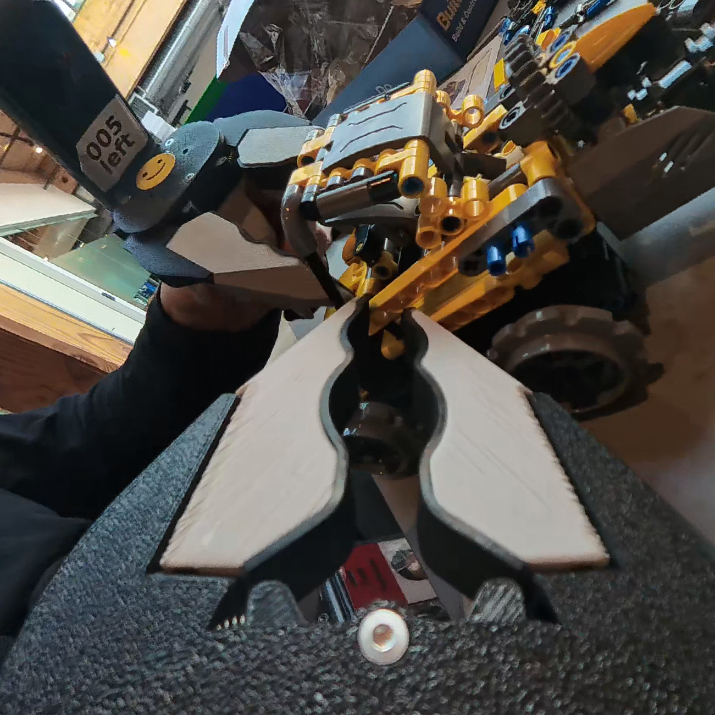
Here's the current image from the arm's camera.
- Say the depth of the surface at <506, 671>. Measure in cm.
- Approx. 5 centimetres
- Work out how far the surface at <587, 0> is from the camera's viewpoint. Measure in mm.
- Approx. 240 millimetres
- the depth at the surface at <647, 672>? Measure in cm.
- Approx. 5 centimetres
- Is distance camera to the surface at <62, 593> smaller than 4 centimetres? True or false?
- False
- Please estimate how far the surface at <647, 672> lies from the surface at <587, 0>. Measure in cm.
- Approx. 32 centimetres
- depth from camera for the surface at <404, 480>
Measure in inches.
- Approx. 7 inches
